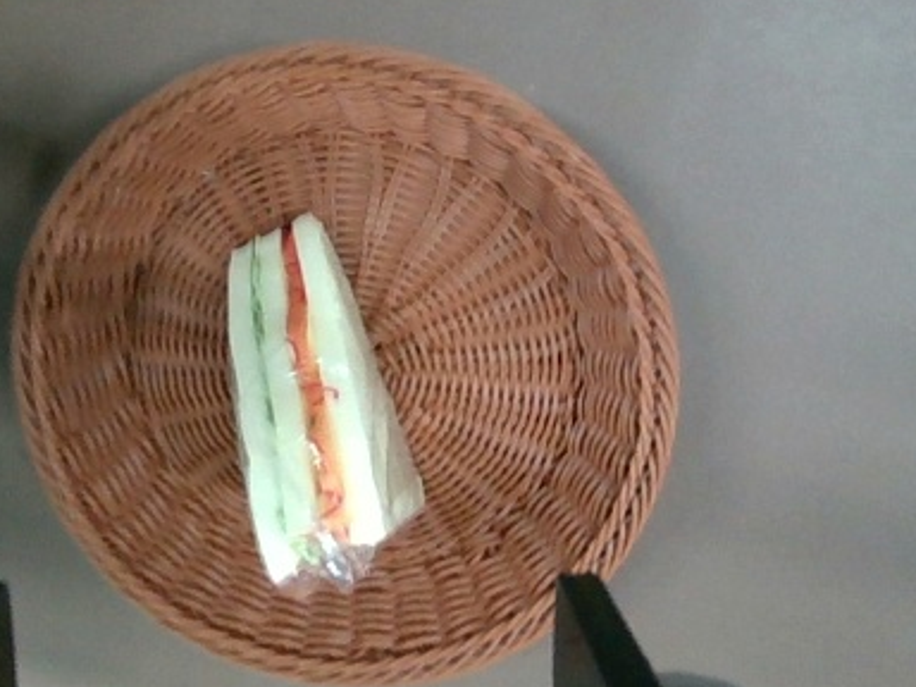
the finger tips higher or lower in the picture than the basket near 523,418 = Lower.
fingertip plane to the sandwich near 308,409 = 19.6 cm.
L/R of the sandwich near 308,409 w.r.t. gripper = Left.
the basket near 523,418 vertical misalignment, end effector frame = 5.5 cm down.
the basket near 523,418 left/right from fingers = 6.7 cm right.
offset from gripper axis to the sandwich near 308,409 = 2.6 cm left, then 2.8 cm down.
